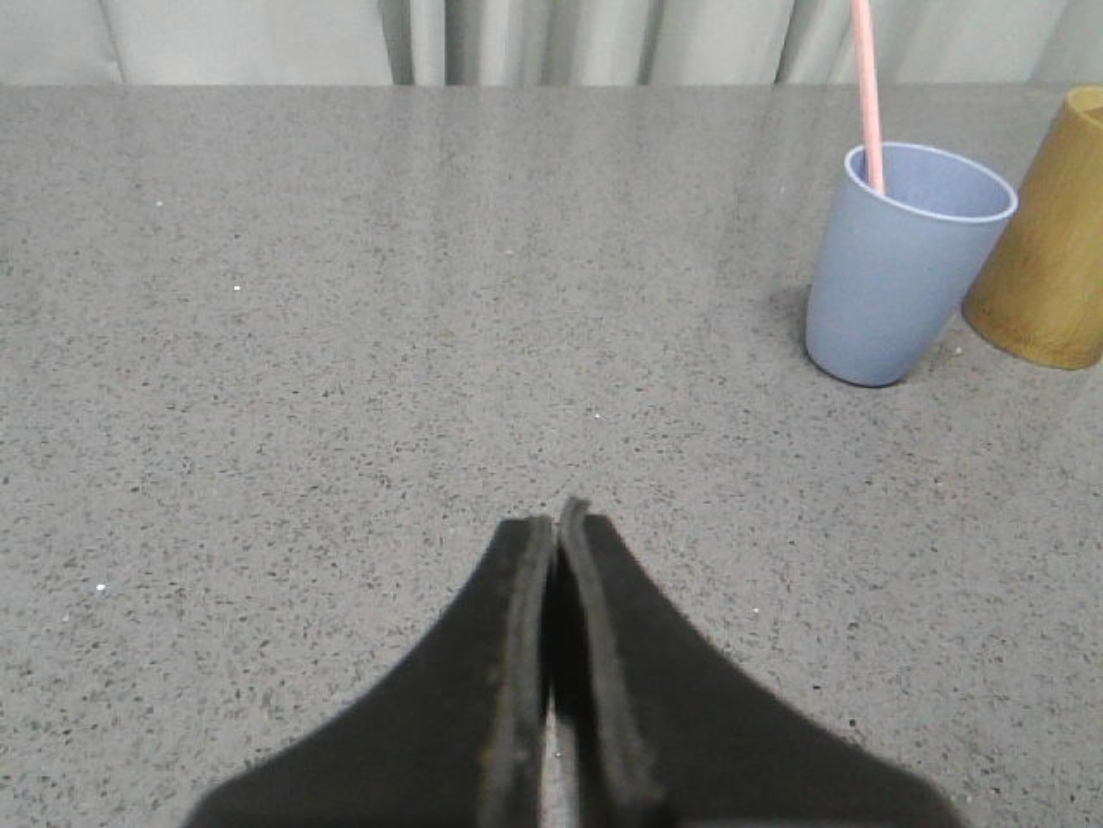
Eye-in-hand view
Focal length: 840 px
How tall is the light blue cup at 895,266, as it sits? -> In this pose, the height of the light blue cup at 895,266 is 10.5 centimeters.
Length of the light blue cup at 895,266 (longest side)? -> Taking its longest dimension, the light blue cup at 895,266 measures about 11.9 centimeters.
